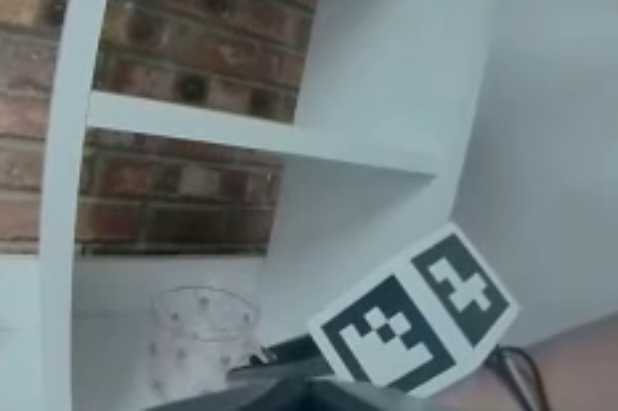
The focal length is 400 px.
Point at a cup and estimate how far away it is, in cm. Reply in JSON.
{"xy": [202, 346], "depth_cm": 28.0}
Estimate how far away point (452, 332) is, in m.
0.168
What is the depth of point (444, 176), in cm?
32.2
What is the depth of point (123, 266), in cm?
42.3
